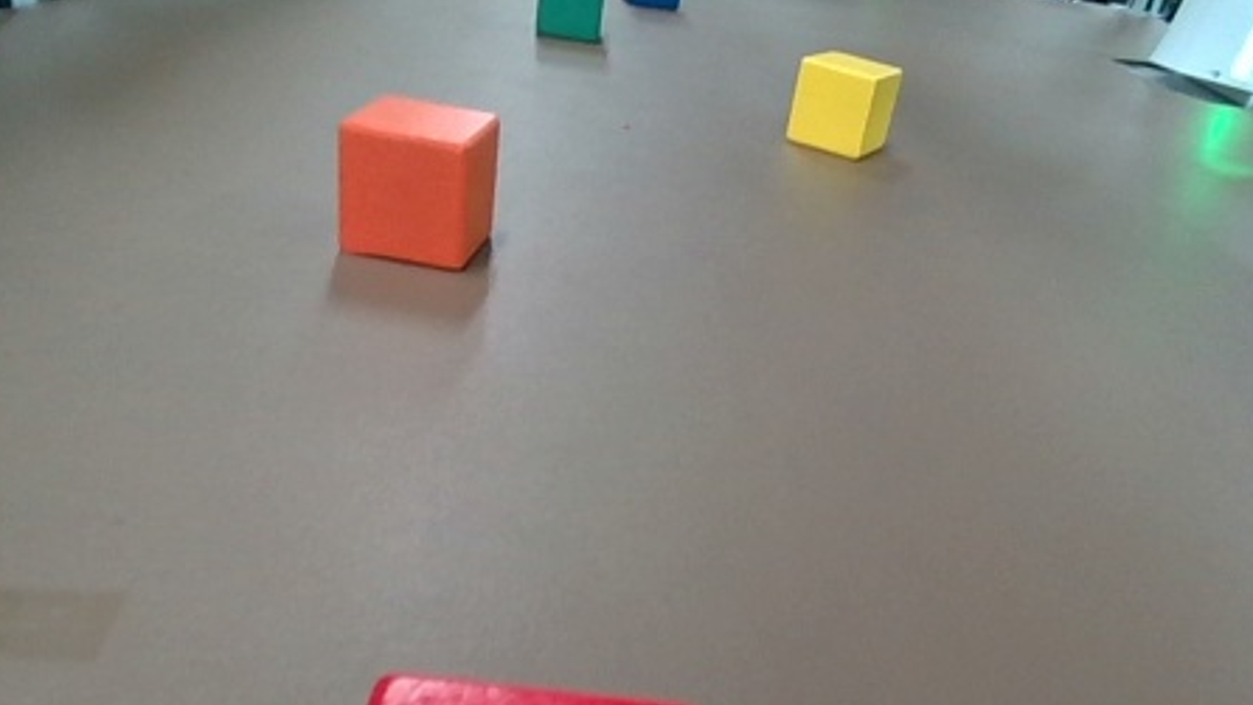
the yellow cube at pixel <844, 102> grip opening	6 centimeters
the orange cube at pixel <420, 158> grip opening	6 centimeters
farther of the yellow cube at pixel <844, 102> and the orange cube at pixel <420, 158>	the yellow cube
